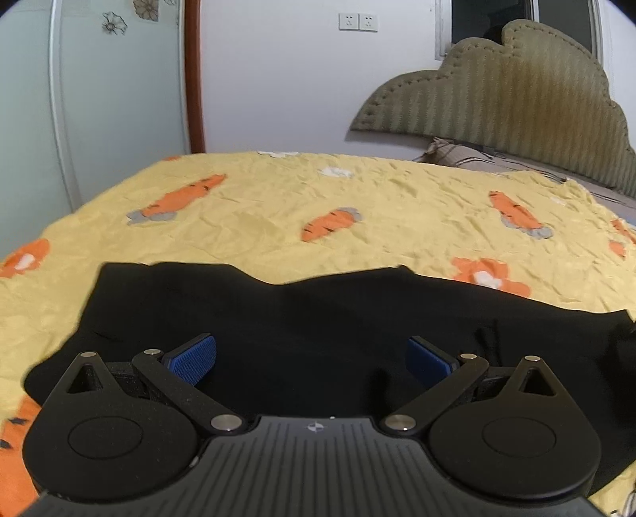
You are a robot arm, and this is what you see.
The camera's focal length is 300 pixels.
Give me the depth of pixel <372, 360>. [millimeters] ~185 millimeters.
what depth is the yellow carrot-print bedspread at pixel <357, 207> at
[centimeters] ~41.5 centimeters.
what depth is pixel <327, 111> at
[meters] ~1.236 meters.
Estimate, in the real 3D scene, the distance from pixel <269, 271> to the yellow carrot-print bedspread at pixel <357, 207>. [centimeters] ~18.9 centimeters.
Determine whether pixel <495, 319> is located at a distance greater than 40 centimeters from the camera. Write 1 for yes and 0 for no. 0
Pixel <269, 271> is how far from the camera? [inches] ~11.2 inches.
